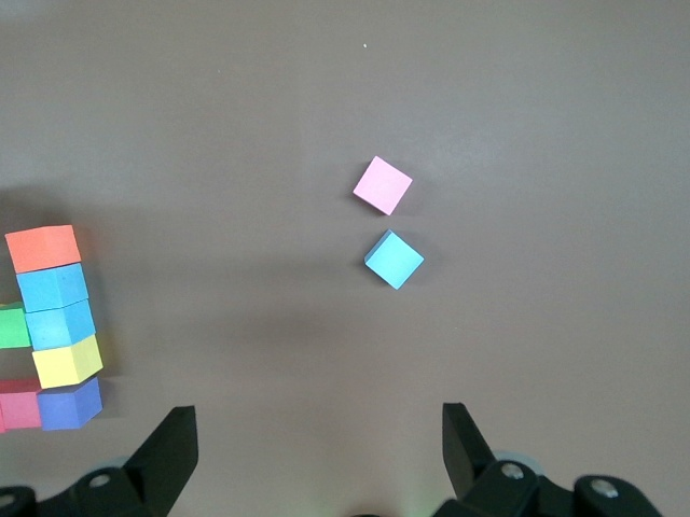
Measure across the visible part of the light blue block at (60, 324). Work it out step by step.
Real size ≈ 5.7 cm
Opposite edges: (57, 309), (65, 346)
Apparent size = √((65 − 57)² + (346 − 309)²) = 38 px
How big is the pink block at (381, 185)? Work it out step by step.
Real size ≈ 6.0 cm
Opposite edges: (364, 174), (400, 198)
Apparent size = √((400 − 364)² + (198 − 174)²) = 43 px
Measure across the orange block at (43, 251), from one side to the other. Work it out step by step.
Real size ≈ 6.1 cm
Opposite edges: (39, 227), (47, 268)
Apparent size = √((47 − 39)² + (268 − 227)²) = 42 px
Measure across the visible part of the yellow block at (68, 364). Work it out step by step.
Real size ≈ 5.8 cm
Opposite edges: (64, 347), (74, 384)
Apparent size = √((74 − 64)² + (384 − 347)²) = 38 px
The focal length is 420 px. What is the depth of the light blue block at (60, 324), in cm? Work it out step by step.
Distance from the camera = focal length × real size / apparent size = 420 × 5.7 / 38 = 63.0 cm
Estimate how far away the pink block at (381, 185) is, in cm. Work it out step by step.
Distance from the camera = focal length × real size / apparent size = 420 × 6.0 / 43 = 58.6 cm
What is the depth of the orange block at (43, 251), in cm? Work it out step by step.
Distance from the camera = focal length × real size / apparent size = 420 × 6.1 / 42 = 61.0 cm
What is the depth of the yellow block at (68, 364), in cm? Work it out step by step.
Distance from the camera = focal length × real size / apparent size = 420 × 5.8 / 38 = 64.1 cm
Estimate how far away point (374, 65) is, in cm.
60.9
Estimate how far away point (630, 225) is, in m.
0.631
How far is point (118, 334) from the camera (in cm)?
68.7
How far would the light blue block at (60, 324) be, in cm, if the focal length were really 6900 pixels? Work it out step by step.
Distance from the camera = focal length × real size / apparent size = 6900 × 5.7 / 38 = 1035.0 cm
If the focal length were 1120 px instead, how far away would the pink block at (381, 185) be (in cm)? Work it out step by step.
Distance from the camera = focal length × real size / apparent size = 1120 × 6.0 / 43 = 156.3 cm
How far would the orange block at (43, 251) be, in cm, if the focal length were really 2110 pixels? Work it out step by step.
Distance from the camera = focal length × real size / apparent size = 2110 × 6.1 / 42 = 306.5 cm
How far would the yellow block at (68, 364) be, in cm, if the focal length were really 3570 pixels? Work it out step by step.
Distance from the camera = focal length × real size / apparent size = 3570 × 5.8 / 38 = 544.9 cm
